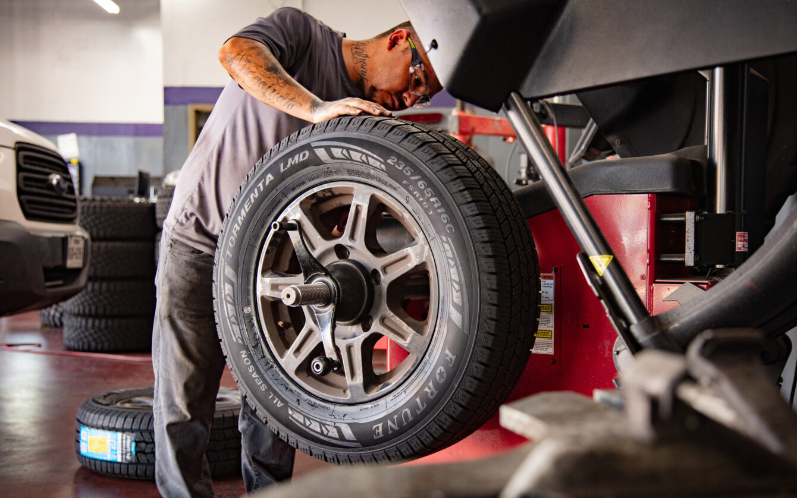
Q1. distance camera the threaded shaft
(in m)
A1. Close to 1.90 m.

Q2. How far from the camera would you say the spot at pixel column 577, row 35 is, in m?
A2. 1.73 m.

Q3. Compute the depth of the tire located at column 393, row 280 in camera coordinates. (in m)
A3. 1.96 m or so.

